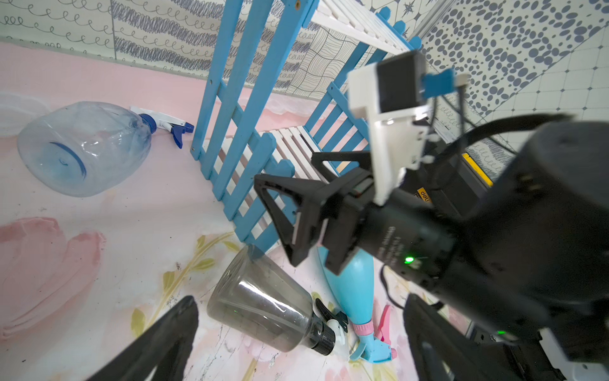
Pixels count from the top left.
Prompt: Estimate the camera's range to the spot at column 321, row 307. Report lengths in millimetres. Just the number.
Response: 330

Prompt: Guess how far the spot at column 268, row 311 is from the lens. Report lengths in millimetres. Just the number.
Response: 231

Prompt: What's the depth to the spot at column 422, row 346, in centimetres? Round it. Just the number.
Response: 8

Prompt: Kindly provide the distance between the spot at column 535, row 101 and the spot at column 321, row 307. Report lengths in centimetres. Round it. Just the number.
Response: 73

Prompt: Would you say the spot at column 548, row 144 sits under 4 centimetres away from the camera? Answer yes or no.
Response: no

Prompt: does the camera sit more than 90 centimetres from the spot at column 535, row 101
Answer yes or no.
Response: no

